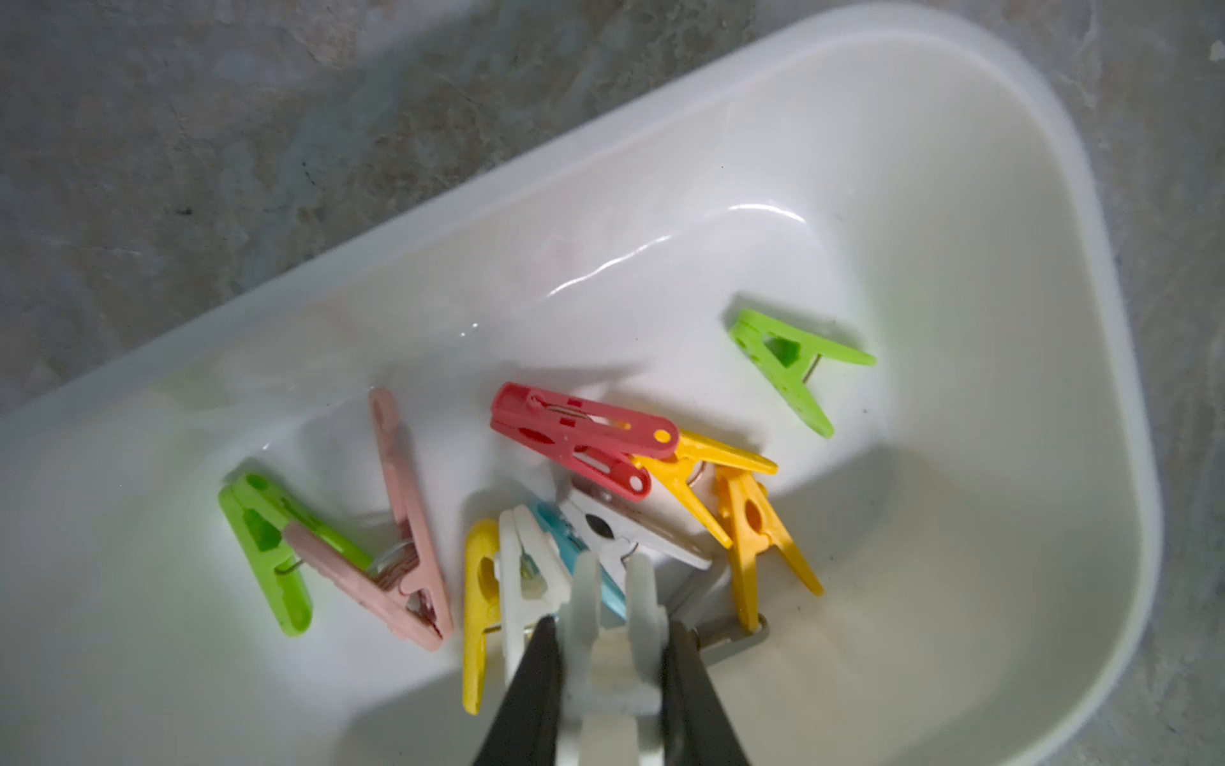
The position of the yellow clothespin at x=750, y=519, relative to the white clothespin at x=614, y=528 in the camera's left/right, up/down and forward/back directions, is 4.7 cm to the right, 0.0 cm up and 0.8 cm forward.
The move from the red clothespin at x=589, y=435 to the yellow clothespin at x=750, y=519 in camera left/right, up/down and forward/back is 5.5 cm to the right, 2.9 cm down and 2.0 cm forward.
